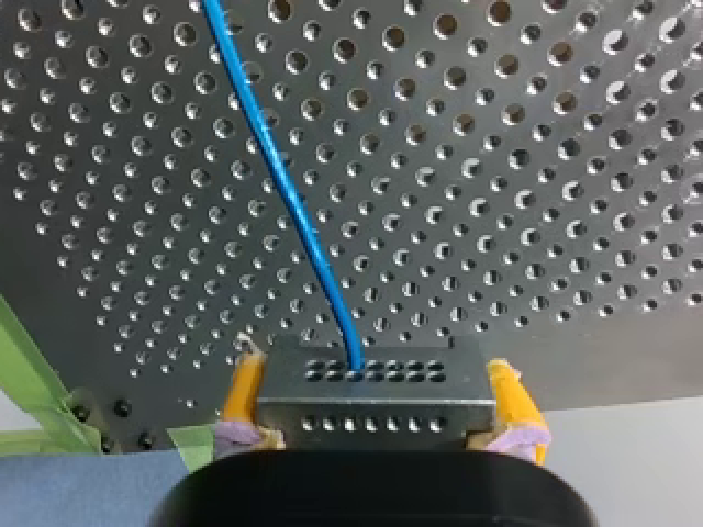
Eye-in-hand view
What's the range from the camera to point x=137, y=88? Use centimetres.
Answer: about 28.3 centimetres
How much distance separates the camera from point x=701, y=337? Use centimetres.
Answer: about 32.4 centimetres
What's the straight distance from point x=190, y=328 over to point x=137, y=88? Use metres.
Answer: about 0.133 metres
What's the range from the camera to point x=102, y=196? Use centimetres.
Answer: about 31.6 centimetres
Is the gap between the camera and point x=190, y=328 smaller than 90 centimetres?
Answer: yes
